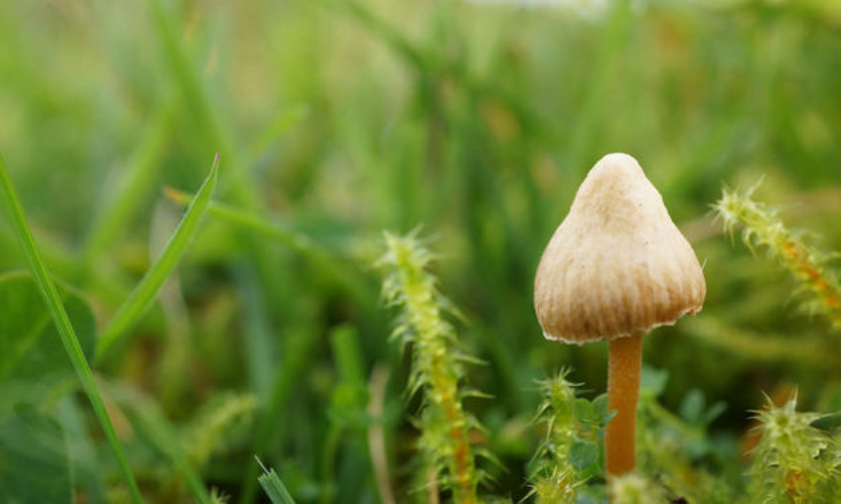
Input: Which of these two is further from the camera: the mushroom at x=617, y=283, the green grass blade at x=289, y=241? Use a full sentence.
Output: Of the mushroom at x=617, y=283 and the green grass blade at x=289, y=241, the camera is farther from the green grass blade.
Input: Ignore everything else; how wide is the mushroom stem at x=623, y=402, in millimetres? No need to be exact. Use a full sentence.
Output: The mushroom stem at x=623, y=402 measures 2 mm across.
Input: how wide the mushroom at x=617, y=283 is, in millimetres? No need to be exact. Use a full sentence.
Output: For the mushroom at x=617, y=283, the width is 12 mm.
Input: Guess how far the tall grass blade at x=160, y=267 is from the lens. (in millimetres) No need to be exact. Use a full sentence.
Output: The estimated depth of the tall grass blade at x=160, y=267 from the camera is 100 mm.
